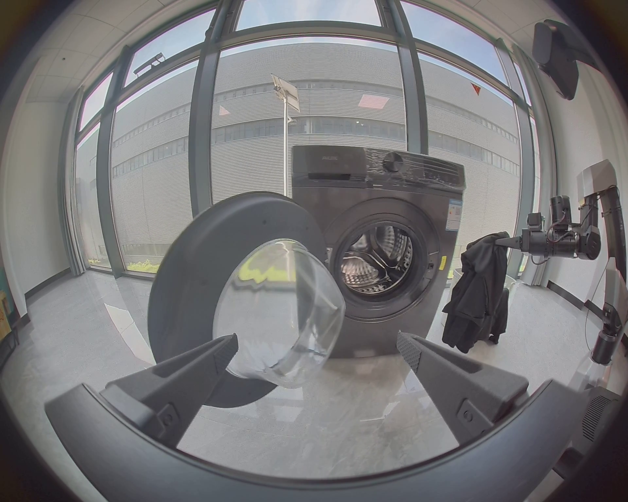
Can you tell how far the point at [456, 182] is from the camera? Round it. Depth: 43 centimeters.
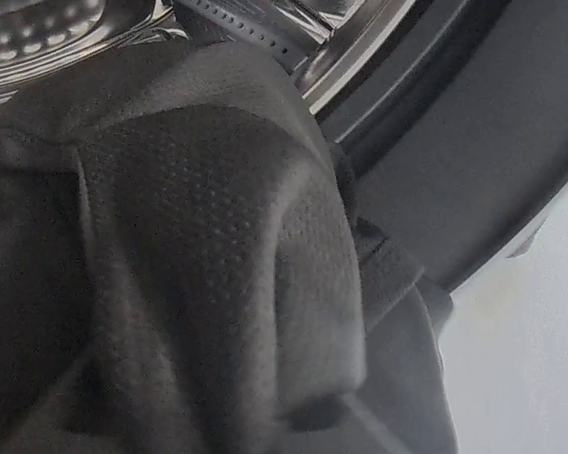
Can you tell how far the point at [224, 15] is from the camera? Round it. Depth: 22 centimeters.
